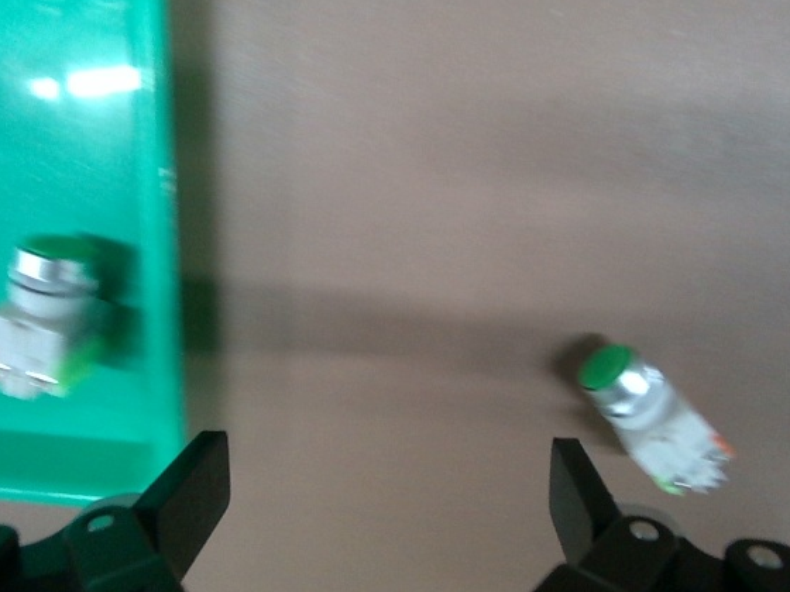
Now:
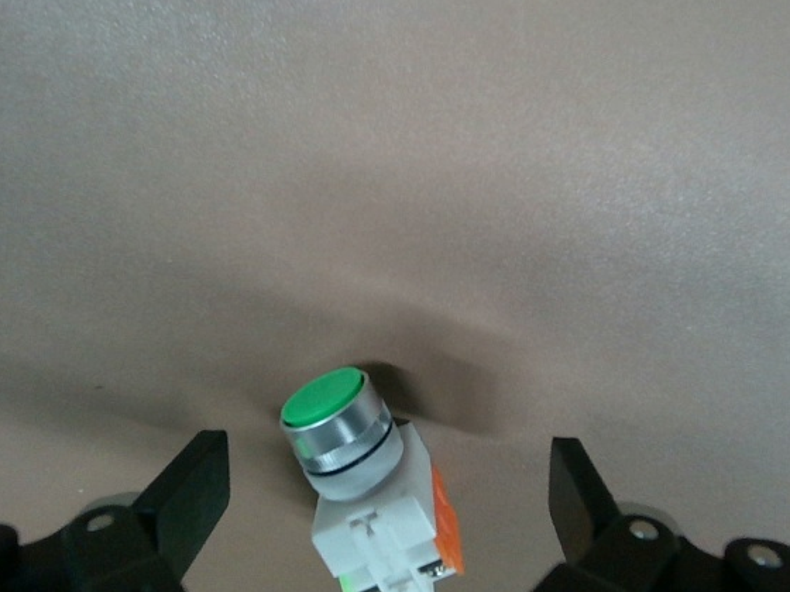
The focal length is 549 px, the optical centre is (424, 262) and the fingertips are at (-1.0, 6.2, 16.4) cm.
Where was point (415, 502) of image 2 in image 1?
[688, 415]
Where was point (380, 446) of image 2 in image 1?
[651, 388]
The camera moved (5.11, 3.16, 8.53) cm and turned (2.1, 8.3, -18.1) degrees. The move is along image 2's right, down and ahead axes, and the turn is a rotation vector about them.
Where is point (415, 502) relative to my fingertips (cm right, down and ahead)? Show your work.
In image 1: (688, 415)
Lens distortion: small
Without the rotation = (688, 415) rotated by (-2.1, -8.3, 18.1) degrees = (540, 488)
Shift in x = 540 − 415 = 125 px
Pixels from centre = 540 − 424 = 116 px
Depth = (focal length × move right − pixels from centre × move ahead) ÷ shift = (549 × 5.11 − 116 × 8.53) ÷ 125 = (2805.39 − 989.48) ÷ 125 = 1815.91 ÷ 125 = 14.5 cm
Right of the camera = (x − centre x) × depth ÷ focal length = (415 − 424) × 14.5 ÷ 549 = -0.2 cm
Down from the camera = (y − centre y) × depth ÷ focal length = (502 − 262) × 14.5 ÷ 549 = 6.3 cm
From the fingertips = (right, down, depth) − fingertips = (-0.2, 6.3, 14.5) − (-1.0, 6.2, 16.4) = (0.8, 0.1, -1.9) cm
Between the fingers? yes
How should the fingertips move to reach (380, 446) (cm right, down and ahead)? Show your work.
In image 1: (651, 388)
Lens distortion: small
Without the rotation = (651, 388) rotated by (-2.1, -8.3, 18.1) degrees = (515, 454)
Shift in x = 515 − 380 = 135 px
Pixels from centre = 515 − 424 = 91 px
Depth = (focal length × move right − pixels from centre × move ahead) ÷ shift = (549 × 5.11 − 91 × 8.53) ÷ 135 = (2805.39 − 776.23) ÷ 135 = 2029.16 ÷ 135 = 15.0 cm
Right of the camera = (x − centre x) × depth ÷ focal length = (380 − 424) × 15.0 ÷ 549 = -1.2 cm
Down from the camera = (y − centre y) × depth ÷ focal length = (446 − 262) × 15.0 ÷ 549 = 5.0 cm
From the fingertips = (right, down, depth) − fingertips = (-1.2, 5.0, 15.0) − (-1.0, 6.2, 16.4) = (-0.2, -1.2, -1.4) cm
Between the fingers? maybe
